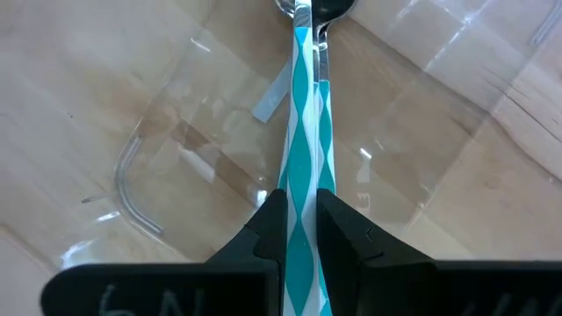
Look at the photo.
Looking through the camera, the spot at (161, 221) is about 6.3 inches away.
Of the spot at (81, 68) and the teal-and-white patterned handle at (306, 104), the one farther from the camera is the spot at (81, 68).
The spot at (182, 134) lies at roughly 6.1 inches from the camera.
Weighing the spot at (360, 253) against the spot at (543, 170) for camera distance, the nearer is the spot at (360, 253).
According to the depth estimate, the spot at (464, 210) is 5.7 inches from the camera.
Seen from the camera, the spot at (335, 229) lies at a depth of 3.1 inches.
